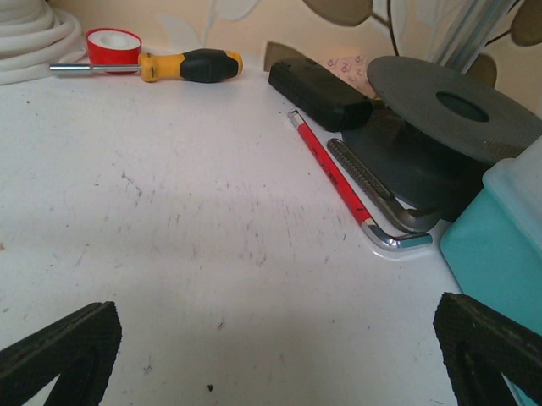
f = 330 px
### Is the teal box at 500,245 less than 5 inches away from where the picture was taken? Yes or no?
no

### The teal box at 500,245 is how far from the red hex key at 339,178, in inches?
5.0 inches or so.

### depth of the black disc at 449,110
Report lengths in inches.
It's 11.9 inches away.

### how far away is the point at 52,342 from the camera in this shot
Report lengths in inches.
It's roughly 2.7 inches from the lens.

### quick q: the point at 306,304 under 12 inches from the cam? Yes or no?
yes

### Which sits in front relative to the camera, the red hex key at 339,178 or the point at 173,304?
That's the point at 173,304.

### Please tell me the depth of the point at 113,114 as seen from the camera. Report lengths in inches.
Roughly 11.1 inches.

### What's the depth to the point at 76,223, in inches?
Roughly 7.8 inches from the viewpoint.

